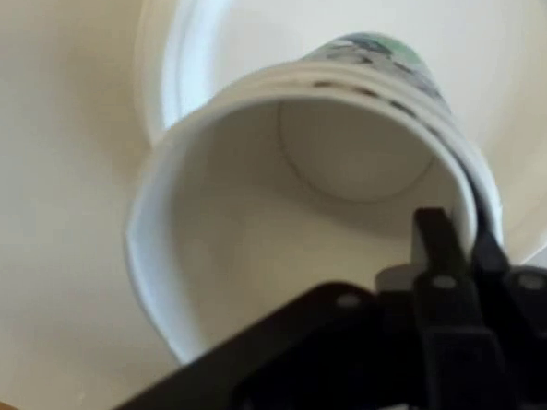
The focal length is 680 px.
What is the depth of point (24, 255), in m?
0.345
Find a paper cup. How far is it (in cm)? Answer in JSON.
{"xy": [291, 174], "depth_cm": 24.3}
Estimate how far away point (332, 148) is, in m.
0.243
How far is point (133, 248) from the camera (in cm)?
16.9
